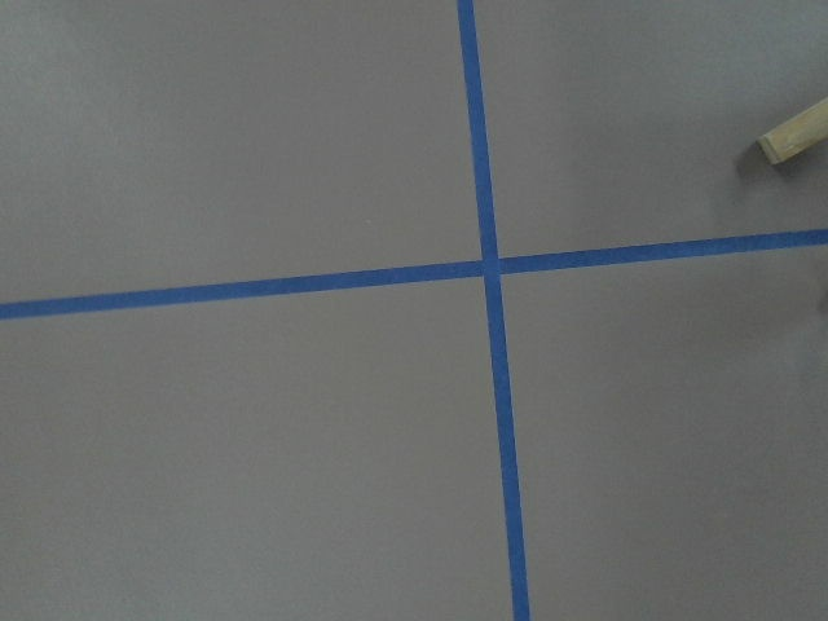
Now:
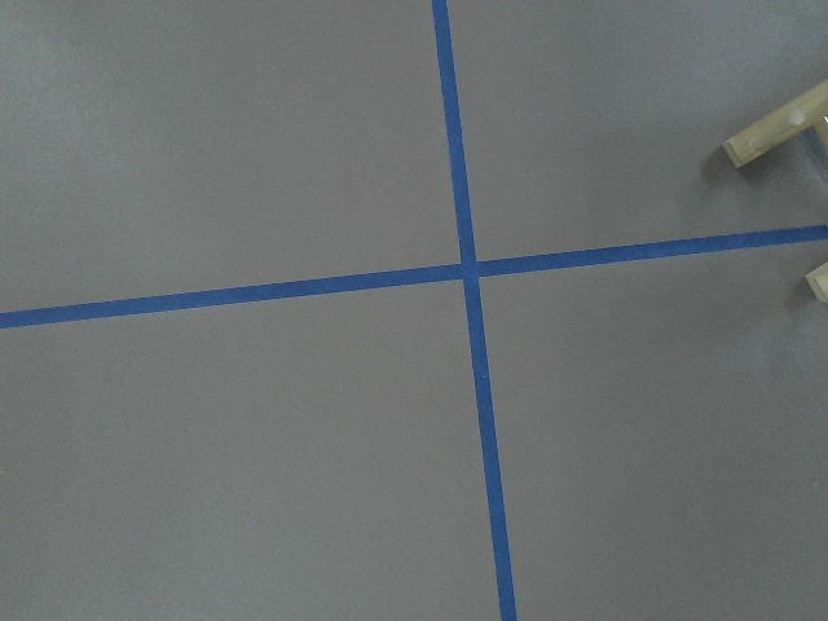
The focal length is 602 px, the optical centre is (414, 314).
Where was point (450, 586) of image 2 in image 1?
[465, 595]
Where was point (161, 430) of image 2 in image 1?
[164, 430]
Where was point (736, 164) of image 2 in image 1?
[773, 161]
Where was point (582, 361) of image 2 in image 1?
[607, 364]
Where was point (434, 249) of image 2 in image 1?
[453, 244]
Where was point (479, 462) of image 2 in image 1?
[497, 468]
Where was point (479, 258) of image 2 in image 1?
[501, 254]
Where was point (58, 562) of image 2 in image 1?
[57, 565]
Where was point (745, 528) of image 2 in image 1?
[770, 539]
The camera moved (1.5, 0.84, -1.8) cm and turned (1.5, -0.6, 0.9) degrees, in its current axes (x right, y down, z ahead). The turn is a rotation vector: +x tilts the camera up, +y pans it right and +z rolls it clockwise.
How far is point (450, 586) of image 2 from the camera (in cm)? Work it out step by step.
Same point in image 1: (465, 595)
Lens distortion: small
Corrected for the turn = (465, 595) rotated by (-1.5, 0.6, -0.9) degrees = (477, 614)
Parallax in y = 614 - 586 = 28 px
Pixels from centre = 614 - 314 = 300 px
Depth = (focal length · move down - pixels from centre · move ahead) / parallax = (602 · 0.84 - 300 · (-1.8)) / 28 = (505.68 - (-540)) / 28 = 1045.68 / 28 = 37.3 cm
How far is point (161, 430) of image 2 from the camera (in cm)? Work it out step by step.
Same point in image 1: (164, 430)
Lens distortion: small
Corrected for the turn = (164, 430) rotated by (-1.5, 0.6, -0.9) degrees = (172, 450)
Parallax in y = 450 - 430 = 20 px
Pixels from centre = 450 - 314 = 136 px
Depth = (focal length · move down - pixels from centre · move ahead) / parallax = (602 · 0.84 - 136 · (-1.8)) / 20 = (505.68 - (-244.8)) / 20 = 750.48 / 20 = 37.5 cm
